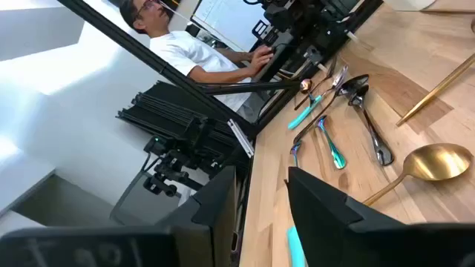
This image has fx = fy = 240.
Which statement about distance from the camera is true: the gold spoon at (438, 162) is nearer or the iridescent spoon at (338, 159) is nearer?
Answer:
the gold spoon is nearer
If the gold spoon at (438, 162) were mistakenly moved to exactly where the iridescent spoon at (338, 159) is, would it shift to the right or left?
Answer:
left
To switch this shot from landscape to portrait, suppose you rotate it a quarter turn to the left, counterclockwise. Would the iridescent spoon at (338, 159) then sit above or below the gold spoon at (438, 162)?
Answer:
below
Quick one, camera's view: which side of the black spoon at (384, 156) is farther from the gripper, left or right?
Answer:
right
If the camera panned left, would the black spoon at (384, 156)'s distance from the centre of the view grow?
Answer:
yes
